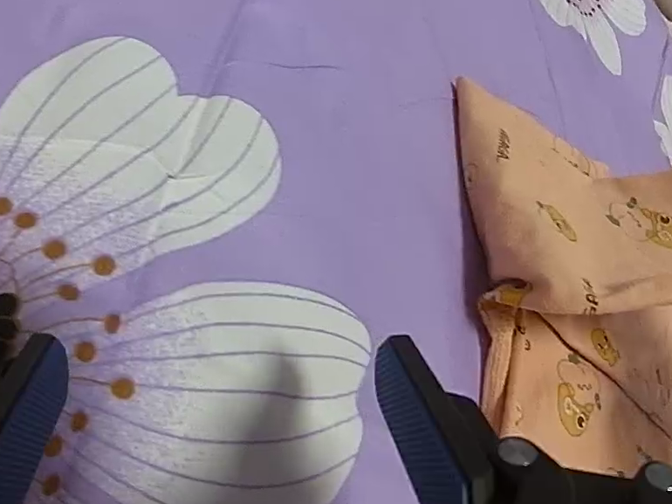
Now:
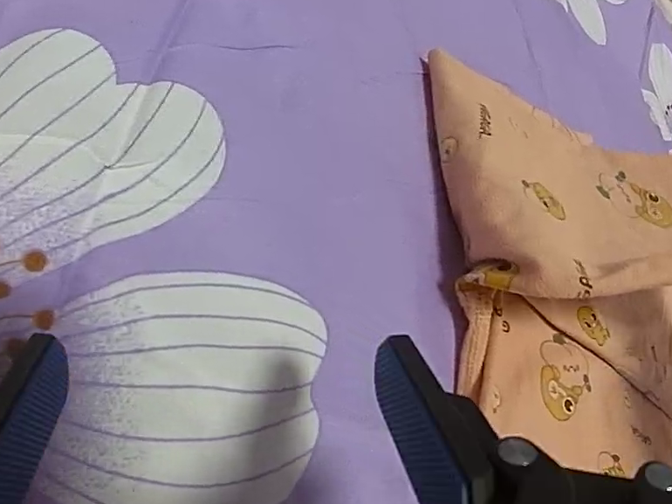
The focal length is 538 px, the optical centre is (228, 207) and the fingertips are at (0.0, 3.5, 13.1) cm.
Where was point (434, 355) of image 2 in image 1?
[458, 369]
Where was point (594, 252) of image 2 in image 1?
[603, 274]
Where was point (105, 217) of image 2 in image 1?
[168, 226]
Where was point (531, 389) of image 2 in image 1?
[549, 405]
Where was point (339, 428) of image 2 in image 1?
[380, 434]
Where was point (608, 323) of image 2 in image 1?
[618, 345]
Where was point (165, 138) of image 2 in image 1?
[225, 151]
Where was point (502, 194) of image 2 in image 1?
[517, 215]
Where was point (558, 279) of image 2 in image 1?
[565, 296]
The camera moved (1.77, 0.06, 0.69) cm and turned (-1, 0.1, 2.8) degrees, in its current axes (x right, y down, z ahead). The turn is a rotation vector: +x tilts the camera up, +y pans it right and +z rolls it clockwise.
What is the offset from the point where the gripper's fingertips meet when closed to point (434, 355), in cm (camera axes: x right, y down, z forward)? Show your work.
Same point in image 1: (458, 369)
Lens distortion: too large to triangulate
Depth ≈ 17.9 cm
Right of the camera ≈ 7.4 cm
Down from the camera ≈ 5.4 cm
Offset = (right, down, depth) - fingertips = (7.4, 5.4, 17.9) - (0.0, 3.5, 13.1) = (7.4, 1.9, 4.8) cm
Between the fingers? no
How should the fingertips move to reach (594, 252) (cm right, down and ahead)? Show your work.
Same point in image 1: (603, 274)
Lens distortion: too large to triangulate
Depth ≈ 18.9 cm
Right of the camera ≈ 15.6 cm
Down from the camera ≈ 1.9 cm
Offset = (right, down, depth) - fingertips = (15.6, 1.9, 18.9) - (0.0, 3.5, 13.1) = (15.6, -1.6, 5.8) cm
Between the fingers? no
